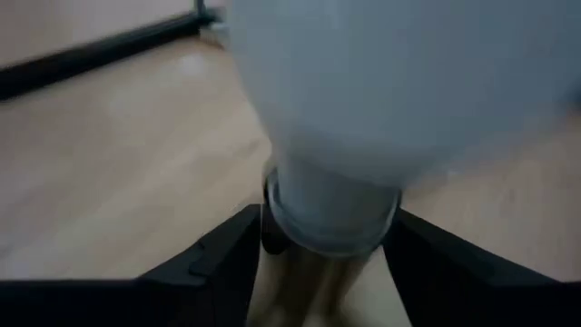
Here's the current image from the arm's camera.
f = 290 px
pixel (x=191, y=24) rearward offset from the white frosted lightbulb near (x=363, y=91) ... 32.0 cm
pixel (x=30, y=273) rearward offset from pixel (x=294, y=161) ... 7.5 cm
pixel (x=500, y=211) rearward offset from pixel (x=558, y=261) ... 2.5 cm
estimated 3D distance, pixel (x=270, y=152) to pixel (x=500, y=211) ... 16.5 cm
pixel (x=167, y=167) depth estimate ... 20.8 cm
